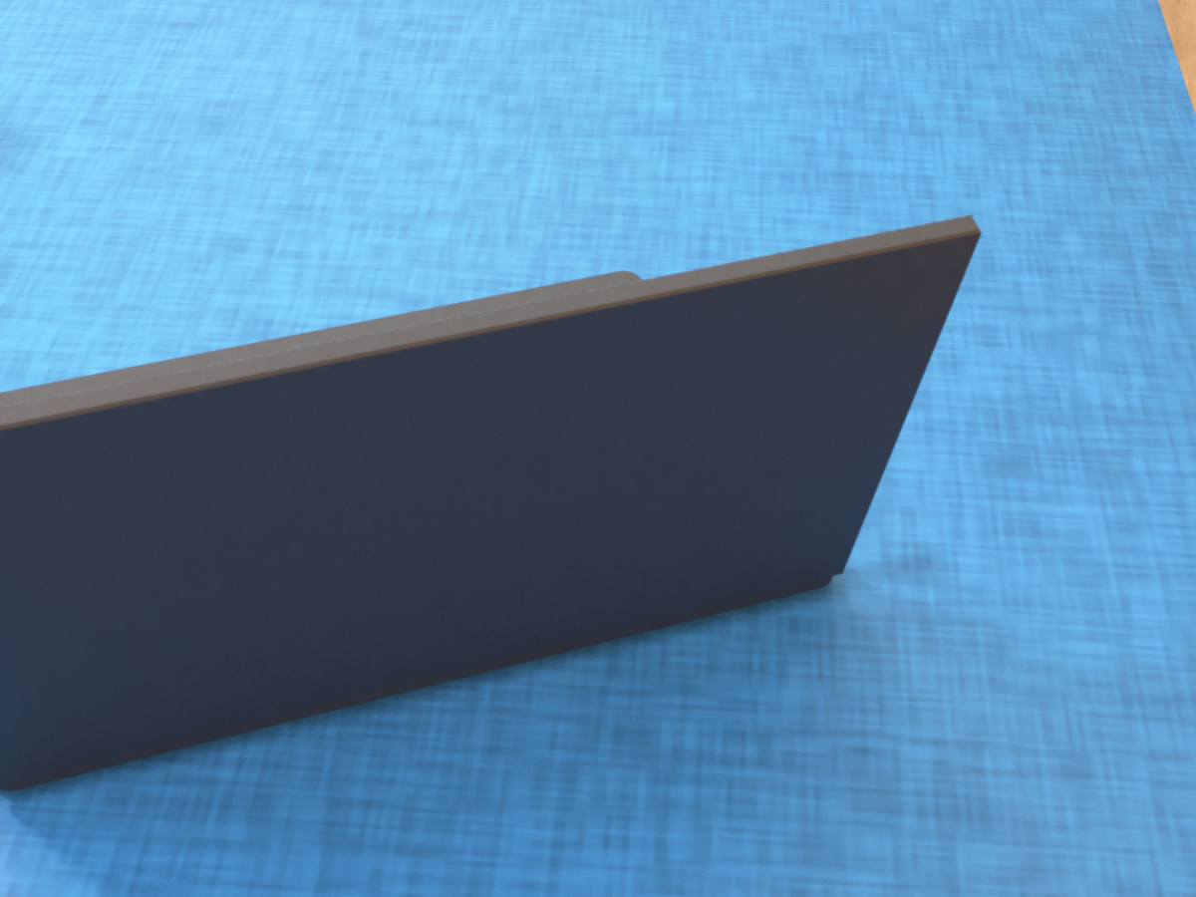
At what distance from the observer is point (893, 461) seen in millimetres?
885

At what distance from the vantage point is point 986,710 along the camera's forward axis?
0.768 m

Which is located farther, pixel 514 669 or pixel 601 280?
pixel 601 280

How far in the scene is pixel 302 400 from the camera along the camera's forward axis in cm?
59.6

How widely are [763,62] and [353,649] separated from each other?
565 millimetres

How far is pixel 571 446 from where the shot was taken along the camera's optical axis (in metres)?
0.667

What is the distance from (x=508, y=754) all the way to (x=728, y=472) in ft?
0.443

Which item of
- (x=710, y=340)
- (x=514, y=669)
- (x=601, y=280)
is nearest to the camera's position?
(x=710, y=340)

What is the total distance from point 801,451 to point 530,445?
0.379ft

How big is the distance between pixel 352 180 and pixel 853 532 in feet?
1.300

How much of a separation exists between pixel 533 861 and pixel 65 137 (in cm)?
56.3

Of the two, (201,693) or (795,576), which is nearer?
(201,693)

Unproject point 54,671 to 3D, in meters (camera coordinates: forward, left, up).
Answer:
(0.671, 0.182, -0.074)

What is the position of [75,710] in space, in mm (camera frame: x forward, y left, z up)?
(696, 181, -91)

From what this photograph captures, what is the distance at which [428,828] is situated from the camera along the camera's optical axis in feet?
2.356

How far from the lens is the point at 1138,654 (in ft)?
2.603

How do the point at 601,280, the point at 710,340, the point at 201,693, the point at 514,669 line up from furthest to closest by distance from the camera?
the point at 601,280 → the point at 514,669 → the point at 201,693 → the point at 710,340

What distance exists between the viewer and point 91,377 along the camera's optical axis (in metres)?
0.903

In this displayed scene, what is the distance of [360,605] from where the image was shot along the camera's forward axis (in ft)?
2.311

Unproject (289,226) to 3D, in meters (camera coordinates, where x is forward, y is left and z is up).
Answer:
(1.025, 0.157, 0.113)

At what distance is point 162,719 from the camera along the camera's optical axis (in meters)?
0.722

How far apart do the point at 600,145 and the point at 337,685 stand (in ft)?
1.448
